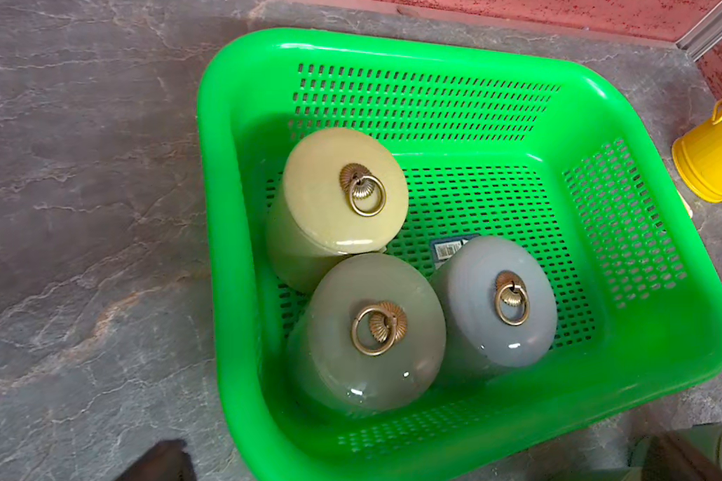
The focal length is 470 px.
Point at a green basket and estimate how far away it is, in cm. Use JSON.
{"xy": [523, 149], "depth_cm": 49.4}
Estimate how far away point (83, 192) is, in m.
0.313
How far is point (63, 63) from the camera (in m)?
0.347
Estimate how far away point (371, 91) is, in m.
0.366
